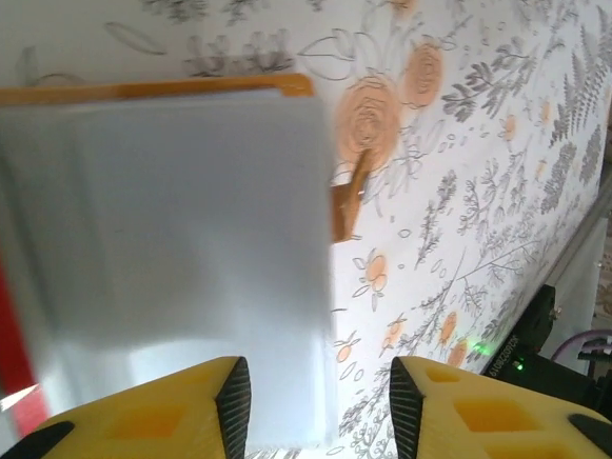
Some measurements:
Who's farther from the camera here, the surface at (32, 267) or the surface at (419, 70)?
The more distant is the surface at (419, 70).
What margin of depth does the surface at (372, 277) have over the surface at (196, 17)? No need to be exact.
Looks like 86mm.
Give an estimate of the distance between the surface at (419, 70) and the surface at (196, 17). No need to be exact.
It comes to 105mm.
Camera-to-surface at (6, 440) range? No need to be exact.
It's about 93mm away.
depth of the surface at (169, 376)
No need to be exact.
I'd estimate 80mm.
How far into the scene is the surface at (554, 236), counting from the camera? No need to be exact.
I'd say 382mm.
